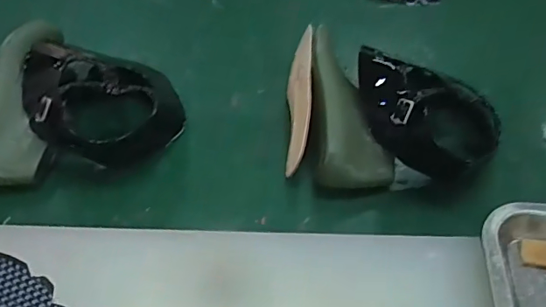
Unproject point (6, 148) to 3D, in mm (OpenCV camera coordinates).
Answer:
(-257, -5, 495)

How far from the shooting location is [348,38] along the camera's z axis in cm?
66.7

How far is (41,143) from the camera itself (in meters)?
0.51

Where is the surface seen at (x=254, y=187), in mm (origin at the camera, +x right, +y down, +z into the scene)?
(-19, 34, 509)

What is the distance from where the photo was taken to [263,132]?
55.6cm

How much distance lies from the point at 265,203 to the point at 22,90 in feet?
0.91

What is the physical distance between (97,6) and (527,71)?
22.63 inches

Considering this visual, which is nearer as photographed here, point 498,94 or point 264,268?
point 264,268

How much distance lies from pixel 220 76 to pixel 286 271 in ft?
1.01

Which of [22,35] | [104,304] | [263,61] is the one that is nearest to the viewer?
[104,304]

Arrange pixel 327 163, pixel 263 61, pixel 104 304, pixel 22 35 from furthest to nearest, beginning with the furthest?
1. pixel 263 61
2. pixel 22 35
3. pixel 327 163
4. pixel 104 304

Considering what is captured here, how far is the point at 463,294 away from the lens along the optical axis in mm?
361

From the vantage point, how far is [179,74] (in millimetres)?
617

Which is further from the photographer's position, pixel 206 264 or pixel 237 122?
pixel 237 122

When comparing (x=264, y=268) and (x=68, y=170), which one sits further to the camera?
(x=68, y=170)

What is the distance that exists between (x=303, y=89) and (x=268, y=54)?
0.14 meters

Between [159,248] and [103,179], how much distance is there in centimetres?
14.8

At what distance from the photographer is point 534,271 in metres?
0.39

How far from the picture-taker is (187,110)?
573 millimetres

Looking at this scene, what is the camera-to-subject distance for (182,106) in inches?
22.67

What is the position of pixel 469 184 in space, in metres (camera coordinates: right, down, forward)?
(0.190, 0.030, 0.496)

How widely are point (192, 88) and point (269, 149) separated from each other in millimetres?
128

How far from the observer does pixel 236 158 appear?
531mm
